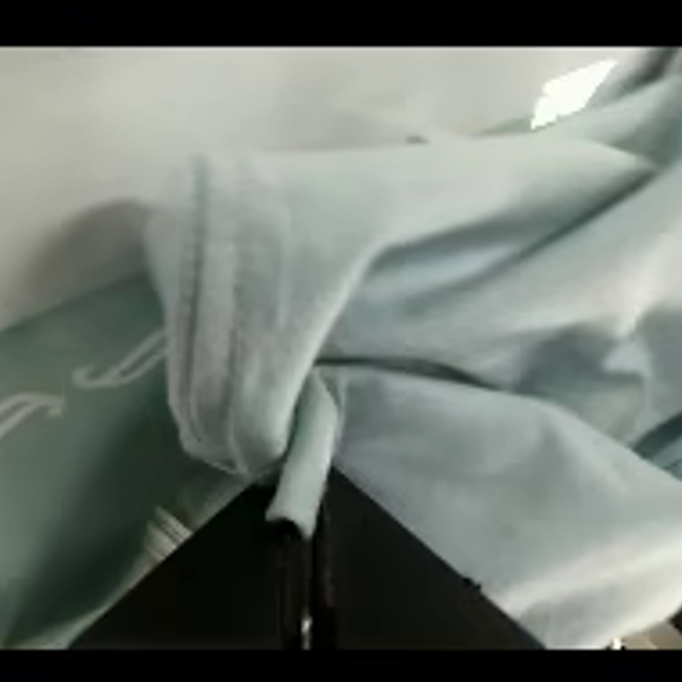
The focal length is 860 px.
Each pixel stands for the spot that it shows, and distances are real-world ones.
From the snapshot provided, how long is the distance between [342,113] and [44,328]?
0.07 meters

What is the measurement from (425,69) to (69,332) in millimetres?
94

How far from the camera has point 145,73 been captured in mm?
133

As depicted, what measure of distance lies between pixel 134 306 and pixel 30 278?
0.02 meters

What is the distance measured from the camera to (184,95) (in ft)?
0.46

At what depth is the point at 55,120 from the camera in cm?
12.5

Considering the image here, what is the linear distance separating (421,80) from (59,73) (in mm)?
88

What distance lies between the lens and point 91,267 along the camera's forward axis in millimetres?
142

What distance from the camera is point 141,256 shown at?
0.490 feet

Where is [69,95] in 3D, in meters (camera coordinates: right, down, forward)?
(-0.039, -0.036, 0.125)

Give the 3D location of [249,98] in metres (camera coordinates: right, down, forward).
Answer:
(-0.016, -0.043, 0.152)

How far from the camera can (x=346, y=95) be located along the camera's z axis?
6.71 inches

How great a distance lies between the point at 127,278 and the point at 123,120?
28mm

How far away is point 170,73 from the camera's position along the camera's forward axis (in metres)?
0.14

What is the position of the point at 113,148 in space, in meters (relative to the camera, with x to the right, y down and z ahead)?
(-0.036, -0.030, 0.135)

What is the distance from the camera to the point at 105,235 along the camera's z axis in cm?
14.2

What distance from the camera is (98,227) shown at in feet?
0.46
